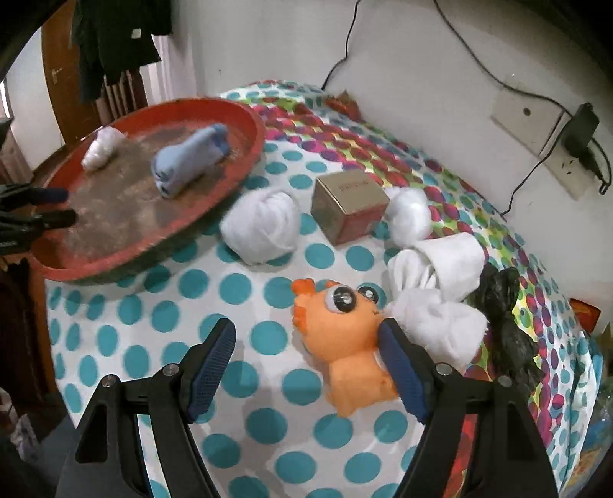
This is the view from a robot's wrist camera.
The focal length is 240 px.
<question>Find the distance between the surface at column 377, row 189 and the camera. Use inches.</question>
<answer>6.8</answer>
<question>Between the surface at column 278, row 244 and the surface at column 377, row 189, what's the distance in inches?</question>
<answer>3.5</answer>
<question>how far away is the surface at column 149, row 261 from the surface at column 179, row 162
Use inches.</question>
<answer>3.7</answer>
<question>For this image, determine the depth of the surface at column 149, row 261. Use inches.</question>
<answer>6.5</answer>
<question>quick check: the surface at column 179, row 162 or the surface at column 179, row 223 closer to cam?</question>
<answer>surface at column 179, row 223</answer>
